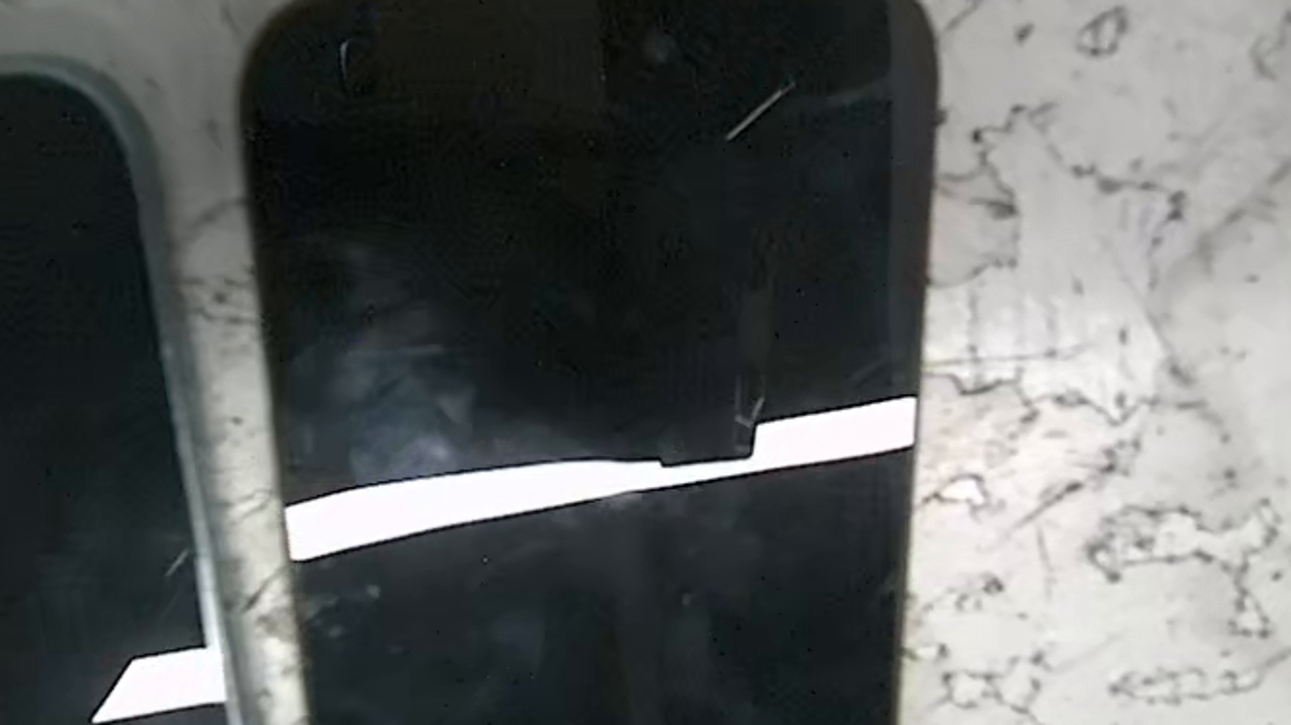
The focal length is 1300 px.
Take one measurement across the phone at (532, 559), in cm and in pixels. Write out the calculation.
True size ≈ 7.1 cm
Edges: (294, 568), (906, 545)
Size in pixels = √((906 − 294)² + (568 − 545)²) = 612 px
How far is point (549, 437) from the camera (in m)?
0.146
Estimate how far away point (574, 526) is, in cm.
14.9
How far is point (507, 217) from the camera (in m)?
0.137
